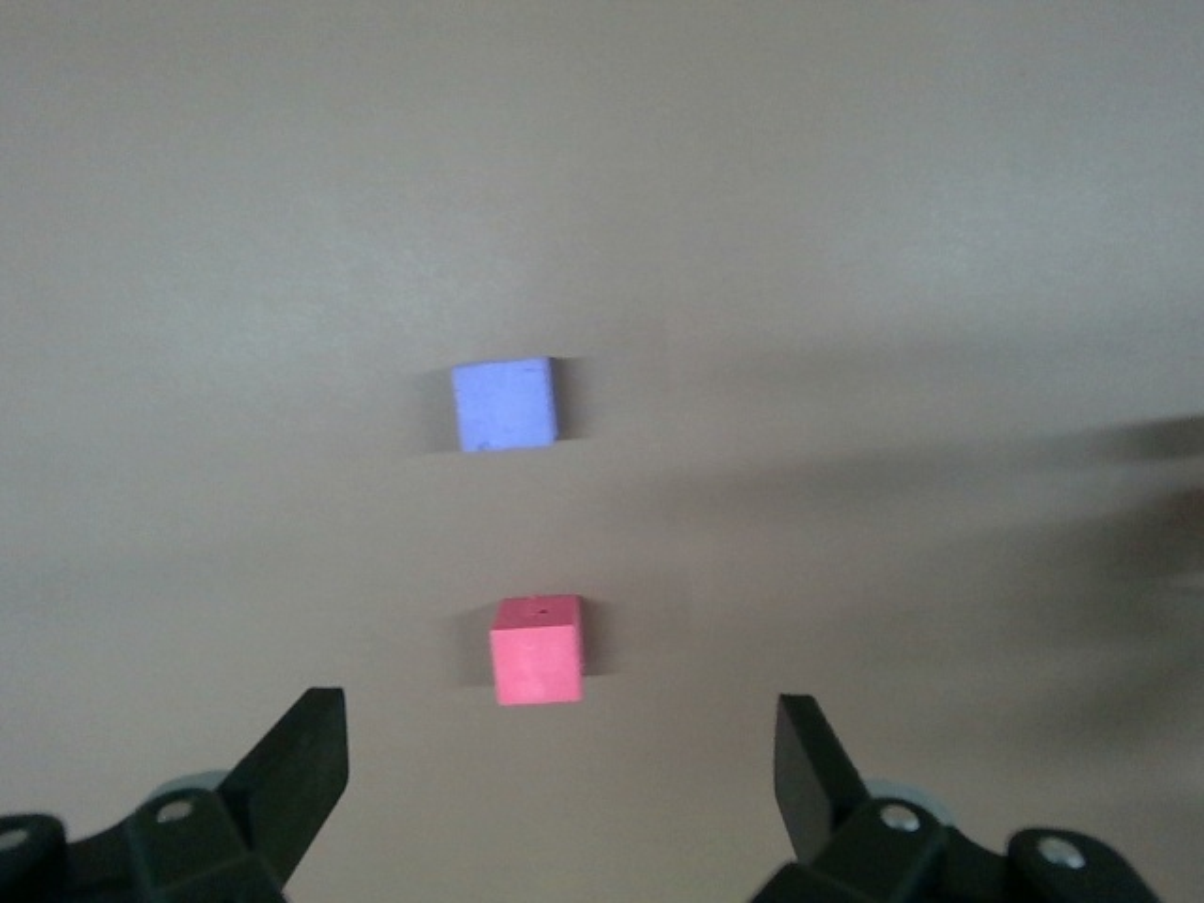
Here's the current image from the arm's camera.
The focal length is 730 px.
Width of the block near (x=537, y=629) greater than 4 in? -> No
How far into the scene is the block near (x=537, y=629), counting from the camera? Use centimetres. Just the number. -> 52.2
